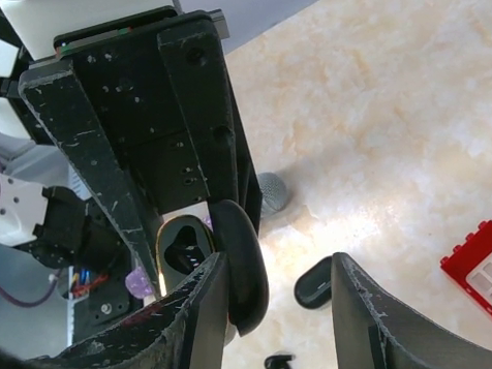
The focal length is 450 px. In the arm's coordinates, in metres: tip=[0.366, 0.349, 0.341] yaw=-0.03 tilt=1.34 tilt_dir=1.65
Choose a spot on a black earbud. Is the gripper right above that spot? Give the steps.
Black earbud: at (278, 367)
Spot straight below the gripper: (421, 359)
Offset right in the picture ≈ -0.146 m
Offset up in the picture ≈ -0.002 m
Picture right, in the arm's axes = (cos(yaw), sin(yaw)) = (cos(-0.03), sin(-0.03)) = (1.000, -0.030)
Picture up, in the arm's axes = (-sin(yaw), cos(yaw)) = (0.030, 1.000)
Move = offset right × picture right + offset up × picture up = -0.146 × (1.000, -0.030) + (-0.002) × (0.030, 1.000) = (-0.146, 0.002) m
Target = tip + move = (0.366, 0.349) + (-0.146, 0.002) = (0.220, 0.351) m
Distance to move = √((-0.146)² + 0.002²) = 0.146 m
Lined up (within 0.02 m)? 0.146 ≥ 0.02, so no
